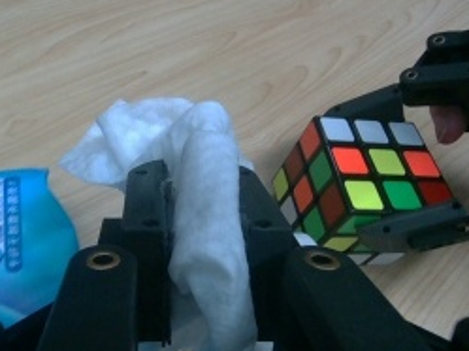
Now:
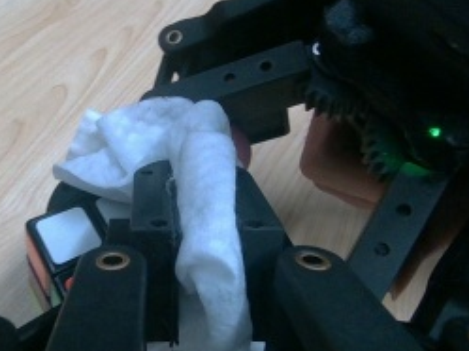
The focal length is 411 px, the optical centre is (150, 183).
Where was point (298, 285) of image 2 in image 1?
on the gripper
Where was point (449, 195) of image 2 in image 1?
out of view
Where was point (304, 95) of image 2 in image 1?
moved
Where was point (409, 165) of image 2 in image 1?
out of view
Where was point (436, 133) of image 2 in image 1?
out of view
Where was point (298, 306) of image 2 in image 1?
on the gripper
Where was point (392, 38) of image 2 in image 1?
out of view
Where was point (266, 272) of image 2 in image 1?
on the gripper
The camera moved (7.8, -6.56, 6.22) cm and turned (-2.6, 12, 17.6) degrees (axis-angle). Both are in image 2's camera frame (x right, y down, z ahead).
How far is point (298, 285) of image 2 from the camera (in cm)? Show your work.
Match in image 1: it moves with the camera, so can't triangulate
Depth by eye: about 6.5 cm
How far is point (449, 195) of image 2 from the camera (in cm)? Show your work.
Match in image 1: out of view, so can't triangulate
Depth by eye: about 10.2 cm
